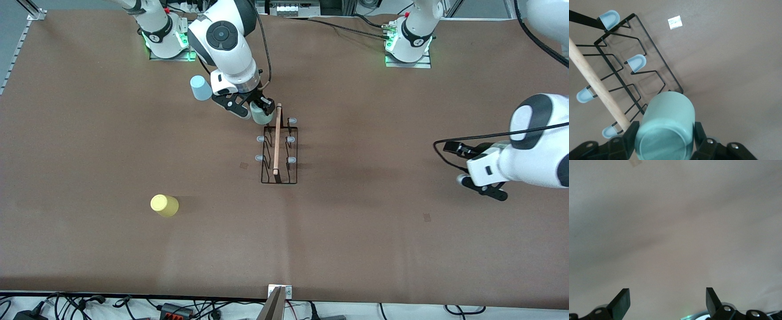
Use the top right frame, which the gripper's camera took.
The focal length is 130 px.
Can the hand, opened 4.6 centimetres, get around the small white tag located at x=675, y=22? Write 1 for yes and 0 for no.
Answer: 1
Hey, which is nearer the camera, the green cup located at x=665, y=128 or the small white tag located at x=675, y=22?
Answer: The green cup is closest.
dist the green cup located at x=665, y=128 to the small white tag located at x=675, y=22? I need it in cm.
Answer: Estimated: 26 centimetres.
